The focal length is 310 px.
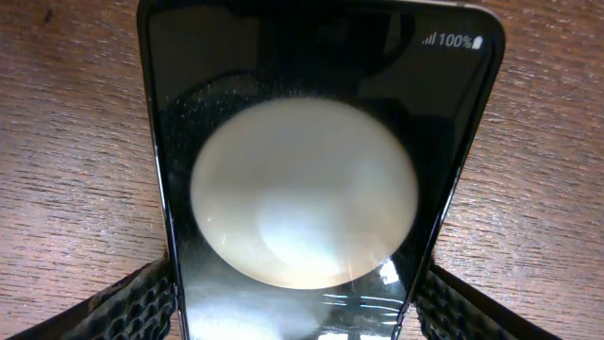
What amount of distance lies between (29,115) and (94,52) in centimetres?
2.6

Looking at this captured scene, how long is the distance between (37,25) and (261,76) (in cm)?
5.2

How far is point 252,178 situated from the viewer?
0.219ft

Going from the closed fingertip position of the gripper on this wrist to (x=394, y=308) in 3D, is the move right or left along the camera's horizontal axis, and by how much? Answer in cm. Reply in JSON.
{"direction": "right", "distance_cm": 2.8}

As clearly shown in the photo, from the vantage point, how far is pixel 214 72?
0.061 meters

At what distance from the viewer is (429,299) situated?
9.3 cm

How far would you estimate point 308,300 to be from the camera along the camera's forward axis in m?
0.086

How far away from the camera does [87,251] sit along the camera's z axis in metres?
0.095

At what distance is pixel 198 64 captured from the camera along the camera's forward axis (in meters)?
0.061

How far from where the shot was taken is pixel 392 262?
80 millimetres

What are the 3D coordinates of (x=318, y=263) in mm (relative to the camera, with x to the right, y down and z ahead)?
(4, 23, 77)

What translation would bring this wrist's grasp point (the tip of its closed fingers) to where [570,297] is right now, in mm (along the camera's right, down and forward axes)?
(88, 8, 3)

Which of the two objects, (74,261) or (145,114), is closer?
(145,114)

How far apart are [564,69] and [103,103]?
0.108 metres

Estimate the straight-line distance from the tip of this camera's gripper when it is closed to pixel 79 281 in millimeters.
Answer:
73

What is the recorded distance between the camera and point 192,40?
5.9 cm

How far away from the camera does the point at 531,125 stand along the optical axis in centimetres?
7.4

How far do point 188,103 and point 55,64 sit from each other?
3.5cm

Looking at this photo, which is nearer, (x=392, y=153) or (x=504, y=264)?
(x=392, y=153)

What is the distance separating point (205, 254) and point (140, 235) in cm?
2.6

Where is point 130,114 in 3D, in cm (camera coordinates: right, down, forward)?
(-4.2, -1.4, 7.5)

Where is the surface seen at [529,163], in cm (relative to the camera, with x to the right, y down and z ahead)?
(5.9, -0.2, 7.8)

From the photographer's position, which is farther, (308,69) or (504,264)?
(504,264)

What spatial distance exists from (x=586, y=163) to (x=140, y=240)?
4.92 inches
